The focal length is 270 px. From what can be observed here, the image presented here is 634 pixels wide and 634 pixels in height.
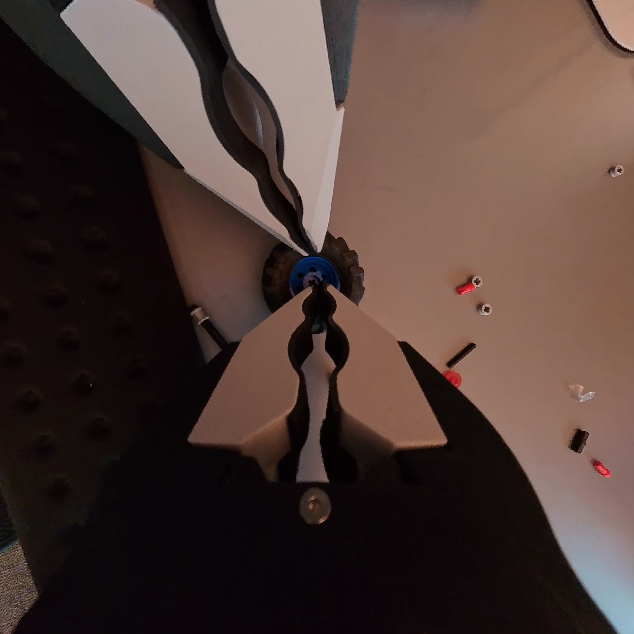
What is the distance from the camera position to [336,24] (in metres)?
0.069

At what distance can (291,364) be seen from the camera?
0.085 metres

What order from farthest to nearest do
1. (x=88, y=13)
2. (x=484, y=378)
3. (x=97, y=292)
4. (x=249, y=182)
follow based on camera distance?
(x=484, y=378), (x=97, y=292), (x=249, y=182), (x=88, y=13)

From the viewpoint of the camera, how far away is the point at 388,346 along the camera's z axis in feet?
0.307

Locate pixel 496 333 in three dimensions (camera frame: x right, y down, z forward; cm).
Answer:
(12.3, 1.2, 18.5)

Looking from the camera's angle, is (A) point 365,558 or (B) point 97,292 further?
(B) point 97,292

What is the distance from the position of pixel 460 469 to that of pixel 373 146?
186 mm

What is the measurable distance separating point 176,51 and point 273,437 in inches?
4.08

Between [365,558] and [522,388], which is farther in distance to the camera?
[522,388]

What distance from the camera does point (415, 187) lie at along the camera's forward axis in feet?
0.590

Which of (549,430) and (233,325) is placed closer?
(233,325)

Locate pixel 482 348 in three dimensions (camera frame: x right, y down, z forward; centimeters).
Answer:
(11.2, 2.2, 18.3)

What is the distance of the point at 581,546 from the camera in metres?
0.188

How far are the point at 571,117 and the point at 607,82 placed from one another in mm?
45

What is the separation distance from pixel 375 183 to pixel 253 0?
0.123 metres

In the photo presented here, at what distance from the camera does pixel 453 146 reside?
0.606ft

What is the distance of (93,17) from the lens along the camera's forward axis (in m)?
0.067

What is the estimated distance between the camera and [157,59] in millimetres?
73

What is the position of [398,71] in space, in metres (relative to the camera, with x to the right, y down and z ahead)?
(0.054, -0.163, 0.180)

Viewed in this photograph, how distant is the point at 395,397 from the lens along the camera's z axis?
7.5 centimetres

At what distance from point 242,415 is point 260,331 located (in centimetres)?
3.7

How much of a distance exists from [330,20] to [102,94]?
67 mm

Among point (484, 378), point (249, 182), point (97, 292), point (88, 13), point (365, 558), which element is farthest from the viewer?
point (484, 378)
